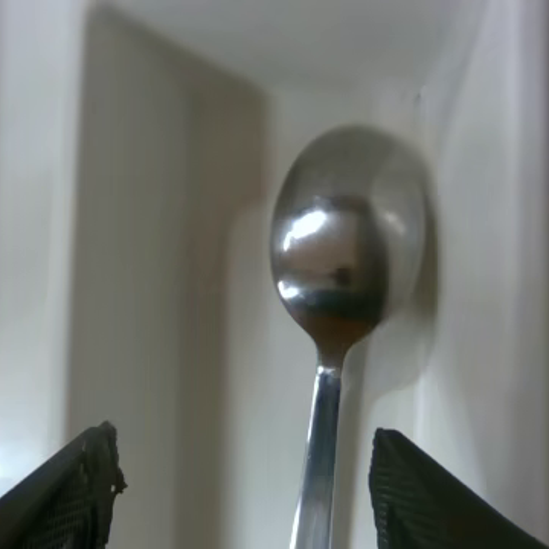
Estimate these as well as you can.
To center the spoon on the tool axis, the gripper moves 3 cm right and 3 cm up.
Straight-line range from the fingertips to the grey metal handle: 7 cm.
